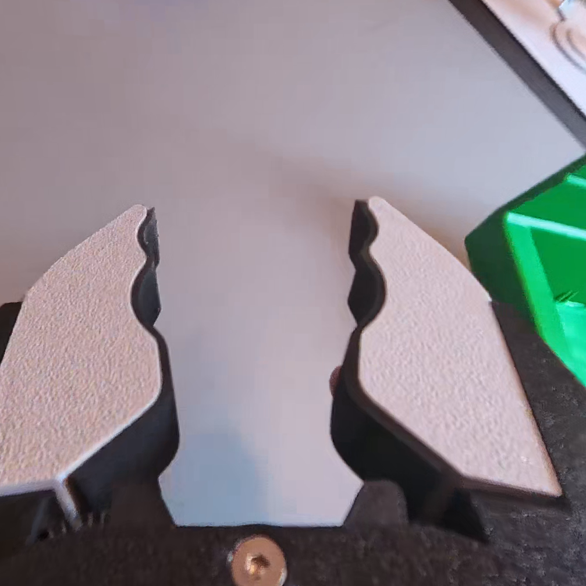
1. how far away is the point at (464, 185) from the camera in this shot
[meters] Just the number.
0.293
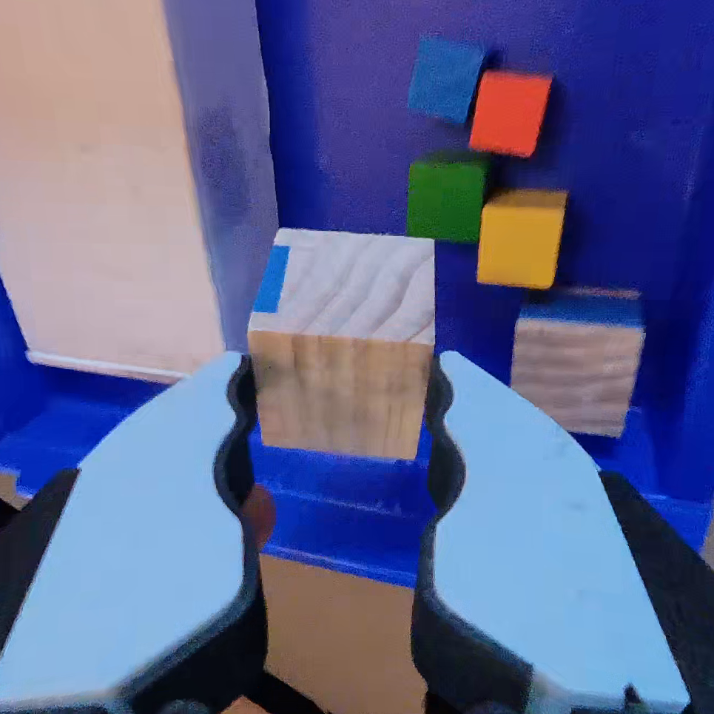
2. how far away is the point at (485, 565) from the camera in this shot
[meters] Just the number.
0.076
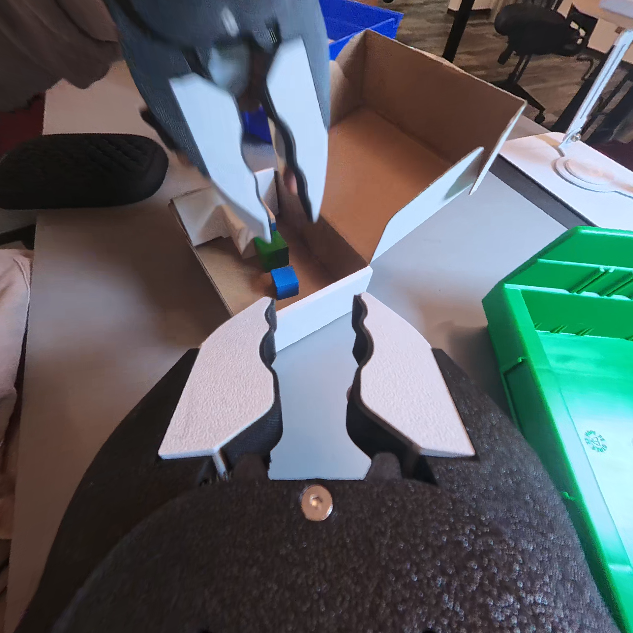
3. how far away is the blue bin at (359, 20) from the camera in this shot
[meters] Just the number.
0.442
